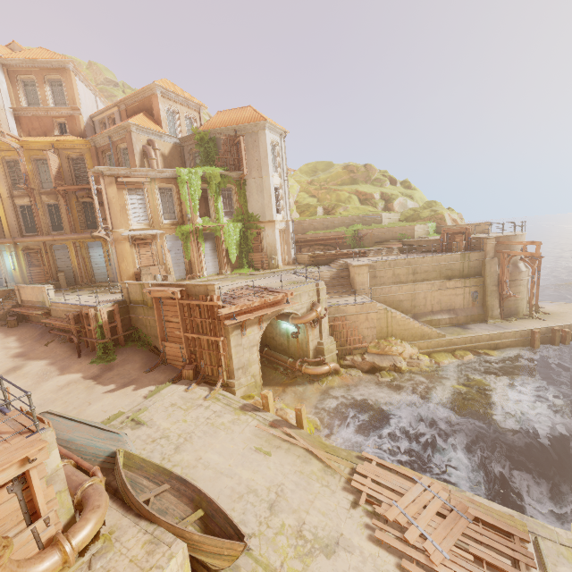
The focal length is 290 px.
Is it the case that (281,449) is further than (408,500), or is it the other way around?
(281,449)

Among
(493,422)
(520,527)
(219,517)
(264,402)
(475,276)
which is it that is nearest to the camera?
(219,517)

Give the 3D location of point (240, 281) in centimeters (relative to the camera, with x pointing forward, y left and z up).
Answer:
(2255, 356, 39)

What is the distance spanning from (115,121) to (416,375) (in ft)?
115

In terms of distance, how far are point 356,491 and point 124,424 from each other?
9.80 m

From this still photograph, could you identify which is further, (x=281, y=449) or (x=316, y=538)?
(x=281, y=449)

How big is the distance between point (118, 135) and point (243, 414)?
24.7 meters

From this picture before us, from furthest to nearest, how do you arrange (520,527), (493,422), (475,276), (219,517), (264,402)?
(475,276) → (493,422) → (264,402) → (520,527) → (219,517)

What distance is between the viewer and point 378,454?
13.7 metres

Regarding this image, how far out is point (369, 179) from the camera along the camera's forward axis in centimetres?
4050

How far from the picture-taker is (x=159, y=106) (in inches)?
994

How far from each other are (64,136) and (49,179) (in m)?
4.68

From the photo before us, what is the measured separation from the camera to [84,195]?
25.4m

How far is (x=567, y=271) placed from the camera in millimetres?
52812

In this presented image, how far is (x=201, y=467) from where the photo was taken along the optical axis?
10.6 metres

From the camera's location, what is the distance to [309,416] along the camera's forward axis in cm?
1565

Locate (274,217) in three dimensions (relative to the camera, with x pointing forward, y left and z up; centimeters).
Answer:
(2661, 104, 636)

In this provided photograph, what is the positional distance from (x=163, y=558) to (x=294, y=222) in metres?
28.3

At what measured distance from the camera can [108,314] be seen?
1752 centimetres

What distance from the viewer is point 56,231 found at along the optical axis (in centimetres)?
2692

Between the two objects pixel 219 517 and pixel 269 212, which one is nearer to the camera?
pixel 219 517

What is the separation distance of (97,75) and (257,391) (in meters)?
69.5

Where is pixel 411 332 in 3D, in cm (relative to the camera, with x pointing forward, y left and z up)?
(2109, -926, -339)
